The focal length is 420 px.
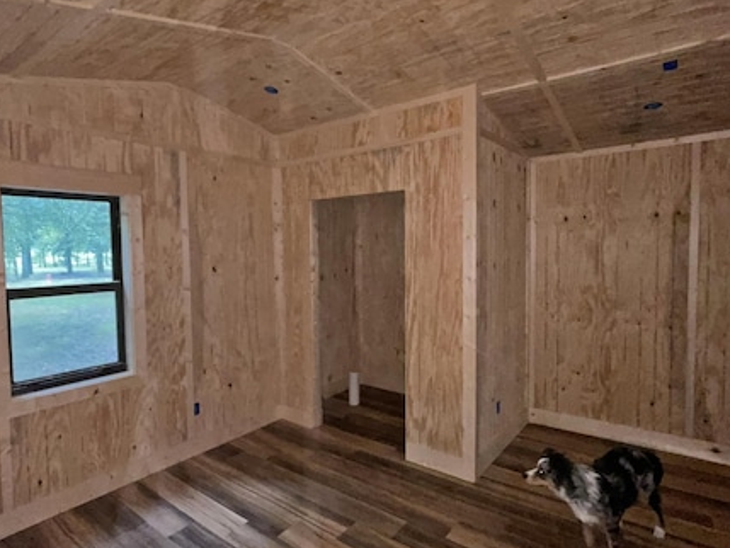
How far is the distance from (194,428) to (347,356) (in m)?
2.09

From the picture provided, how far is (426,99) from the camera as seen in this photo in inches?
121

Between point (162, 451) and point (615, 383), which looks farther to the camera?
point (615, 383)

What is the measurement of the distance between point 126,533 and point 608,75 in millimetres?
4013

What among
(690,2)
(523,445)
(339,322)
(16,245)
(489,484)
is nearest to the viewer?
(690,2)

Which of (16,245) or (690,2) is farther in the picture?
(16,245)

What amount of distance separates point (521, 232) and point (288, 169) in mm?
2214

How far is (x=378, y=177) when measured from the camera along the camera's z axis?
337 centimetres

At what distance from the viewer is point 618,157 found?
3654 mm

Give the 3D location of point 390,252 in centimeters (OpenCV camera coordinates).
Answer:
(27, -25, 483)

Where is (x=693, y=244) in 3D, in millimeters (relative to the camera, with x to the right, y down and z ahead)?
(2529, -238, 3424)

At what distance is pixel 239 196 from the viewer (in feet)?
12.0

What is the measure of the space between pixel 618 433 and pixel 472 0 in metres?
3.54

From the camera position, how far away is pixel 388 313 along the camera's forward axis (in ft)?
16.1

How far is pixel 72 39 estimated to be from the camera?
2142 mm

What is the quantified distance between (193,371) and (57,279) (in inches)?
46.8

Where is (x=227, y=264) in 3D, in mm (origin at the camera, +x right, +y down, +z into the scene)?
(-1212, -88, 3606)

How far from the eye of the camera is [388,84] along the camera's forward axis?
9.68ft

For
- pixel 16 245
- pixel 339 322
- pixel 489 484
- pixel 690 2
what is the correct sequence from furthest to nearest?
pixel 339 322 > pixel 489 484 > pixel 16 245 > pixel 690 2

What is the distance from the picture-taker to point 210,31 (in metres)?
2.31

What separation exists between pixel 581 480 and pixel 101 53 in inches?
139

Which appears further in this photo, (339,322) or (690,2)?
(339,322)

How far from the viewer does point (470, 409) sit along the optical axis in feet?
9.96
